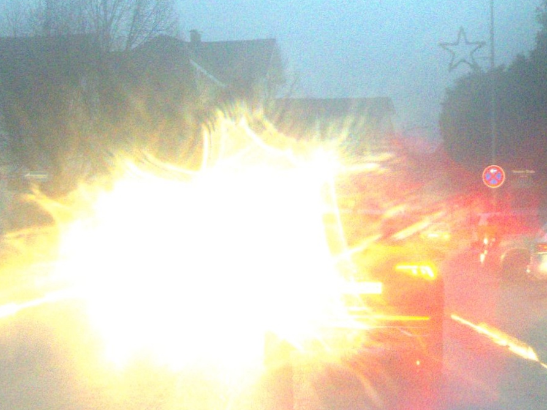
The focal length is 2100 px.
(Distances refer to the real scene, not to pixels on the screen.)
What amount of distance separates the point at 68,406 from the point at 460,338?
4.33 meters

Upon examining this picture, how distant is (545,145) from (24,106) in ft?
64.4

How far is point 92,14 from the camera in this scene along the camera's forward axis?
68289 millimetres

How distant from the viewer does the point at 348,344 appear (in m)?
19.9

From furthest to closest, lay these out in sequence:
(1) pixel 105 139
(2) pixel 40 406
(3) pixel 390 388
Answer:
(1) pixel 105 139
(3) pixel 390 388
(2) pixel 40 406

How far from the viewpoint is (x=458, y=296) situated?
20.0 m

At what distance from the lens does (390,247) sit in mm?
20046

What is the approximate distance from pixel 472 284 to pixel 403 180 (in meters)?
1.19

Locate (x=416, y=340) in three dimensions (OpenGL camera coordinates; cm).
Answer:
(136, -128, -1994)

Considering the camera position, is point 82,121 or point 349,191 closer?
point 349,191

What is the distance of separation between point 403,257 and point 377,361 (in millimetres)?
1020

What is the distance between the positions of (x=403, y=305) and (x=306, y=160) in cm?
168

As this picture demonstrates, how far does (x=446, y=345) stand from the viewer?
20.0m

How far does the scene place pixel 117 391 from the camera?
1804cm

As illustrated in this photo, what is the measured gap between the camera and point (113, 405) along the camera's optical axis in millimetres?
17349

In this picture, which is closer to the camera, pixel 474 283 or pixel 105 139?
pixel 474 283

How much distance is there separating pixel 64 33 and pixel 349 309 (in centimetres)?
4892

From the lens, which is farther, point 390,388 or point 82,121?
point 82,121

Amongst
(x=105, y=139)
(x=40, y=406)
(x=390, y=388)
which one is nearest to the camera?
(x=40, y=406)

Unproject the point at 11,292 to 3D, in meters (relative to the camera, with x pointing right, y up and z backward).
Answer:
(-5.32, -1.77, -43.00)

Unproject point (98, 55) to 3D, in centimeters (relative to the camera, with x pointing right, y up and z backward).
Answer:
(-568, 482, -6890)

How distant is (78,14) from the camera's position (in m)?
68.2

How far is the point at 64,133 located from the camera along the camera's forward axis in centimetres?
6539
